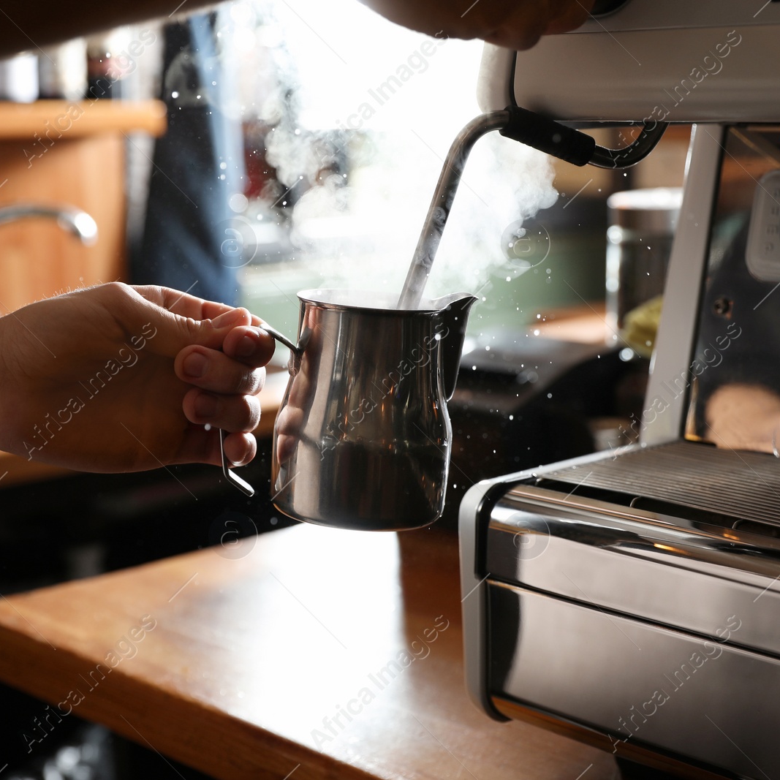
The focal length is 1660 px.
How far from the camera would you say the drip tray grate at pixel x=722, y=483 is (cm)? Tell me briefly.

Somewhere near 99.9 centimetres.

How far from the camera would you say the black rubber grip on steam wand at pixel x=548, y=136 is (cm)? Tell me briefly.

Somewhere near 98.8 centimetres.

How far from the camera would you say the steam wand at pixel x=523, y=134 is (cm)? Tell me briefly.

Somewhere near 98.8 centimetres.

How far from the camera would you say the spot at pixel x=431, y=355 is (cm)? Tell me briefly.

Somewhere near 95.7 centimetres.

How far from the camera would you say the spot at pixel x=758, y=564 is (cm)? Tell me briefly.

Somewhere near 89.1 centimetres.

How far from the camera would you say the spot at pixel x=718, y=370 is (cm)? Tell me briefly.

Somewhere near 112.1 centimetres.

